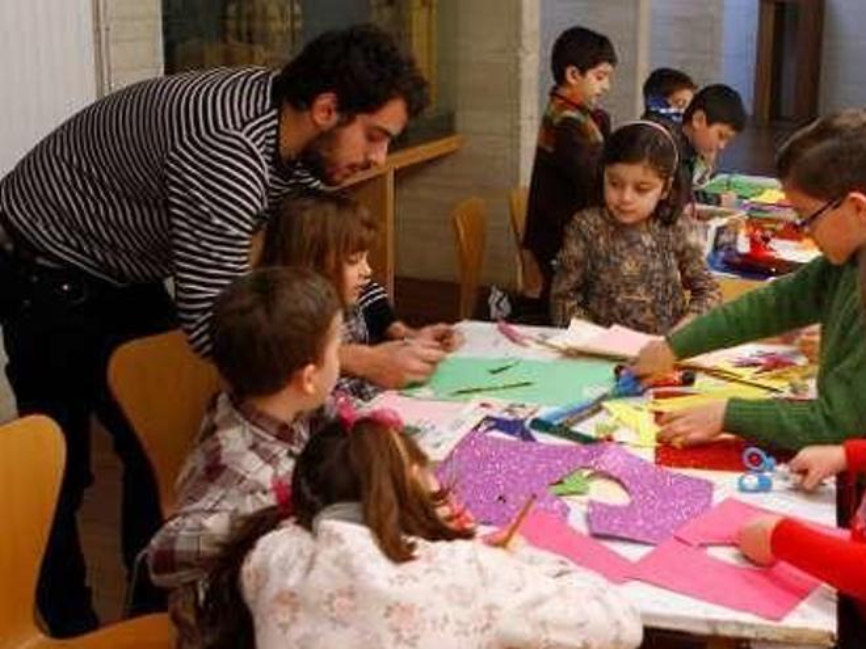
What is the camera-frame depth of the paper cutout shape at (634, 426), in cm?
232.0
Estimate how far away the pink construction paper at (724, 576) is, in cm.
176.9
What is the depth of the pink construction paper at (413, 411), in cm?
235.5
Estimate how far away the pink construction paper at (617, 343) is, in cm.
274.2
